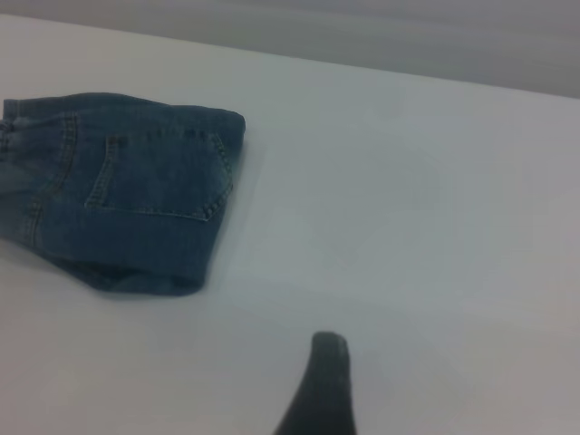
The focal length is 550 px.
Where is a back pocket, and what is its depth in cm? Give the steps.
Location: (166, 172)
Opposite edges: (103, 164), (231, 179)
Size in the image = √((231 - 103)² + (179 - 164)²) = 129 px
Actual size ≈ 12.2 cm
Distance from the camera = focal length × actual size / size in the image = 550 × 12.2 / 129 = 52.0 cm
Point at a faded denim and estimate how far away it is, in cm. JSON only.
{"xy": [115, 181], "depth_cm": 51.1}
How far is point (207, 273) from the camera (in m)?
0.507
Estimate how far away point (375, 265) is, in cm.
52.2
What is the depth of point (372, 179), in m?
0.599
